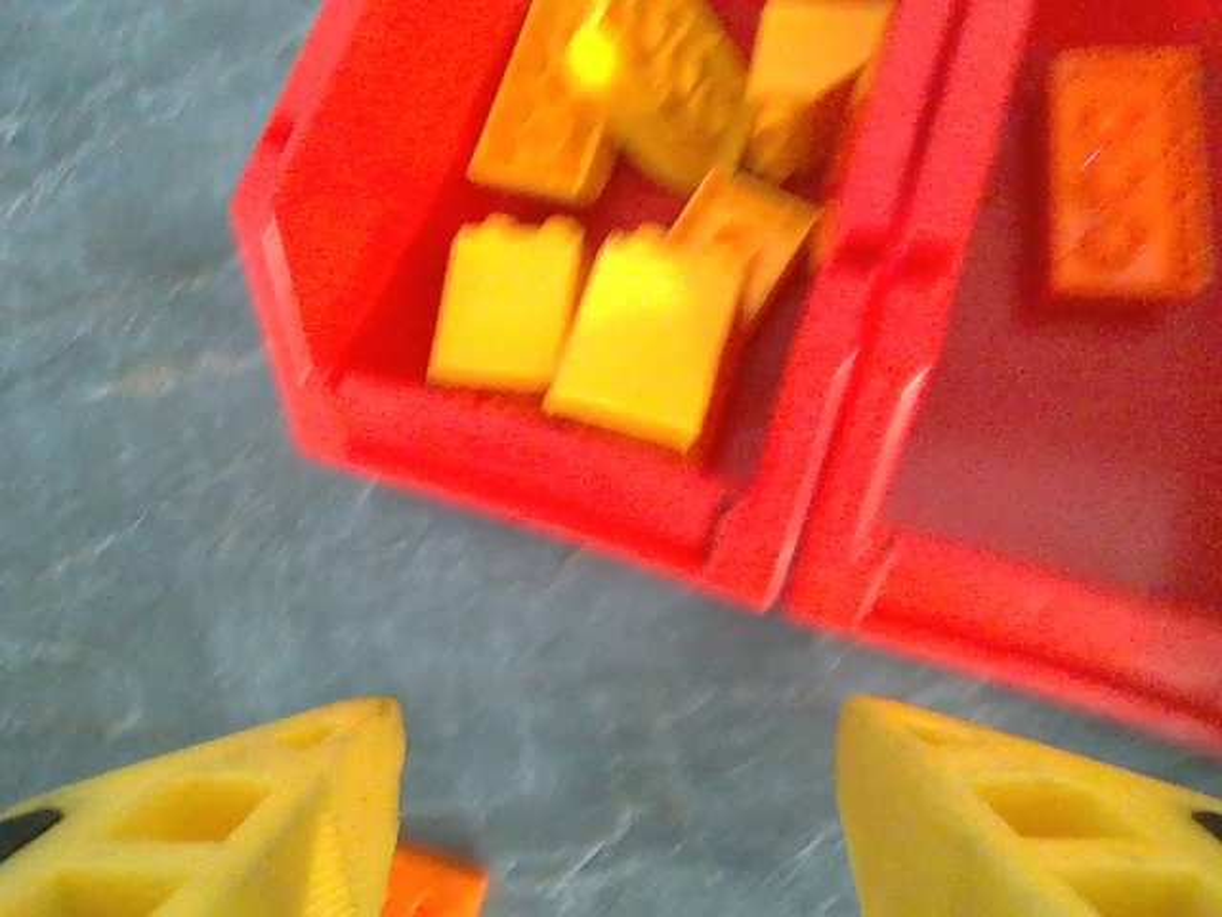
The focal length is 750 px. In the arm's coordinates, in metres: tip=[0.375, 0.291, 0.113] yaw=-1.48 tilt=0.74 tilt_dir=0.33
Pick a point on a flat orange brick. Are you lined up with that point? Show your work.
Flat orange brick: at (1127, 172)
Going straight down, the gripper lands at: (699, 692)
Error right in the image ≈ 0.109 m
Error up in the image ≈ 0.123 m
Image right, in the arm's axes = (cos(yaw), sin(yaw)) = (cos(-1.48), sin(-1.48)) = (0.091, -0.996)
Image up, in the arm's axes = (-sin(yaw), cos(yaw)) = (0.996, 0.091)
Move = error right × image right + error up × image up = 0.109 × (0.091, -0.996) + 0.123 × (0.996, 0.091) = (0.132, -0.097) m
New position = tip + move = (0.375, 0.291) + (0.132, -0.097) = (0.507, 0.194) m
Distance to move = √(0.132² + (-0.097)²) = 0.164 m
Lined up (within 0.02 m)? 0.164 ≥ 0.02, so no
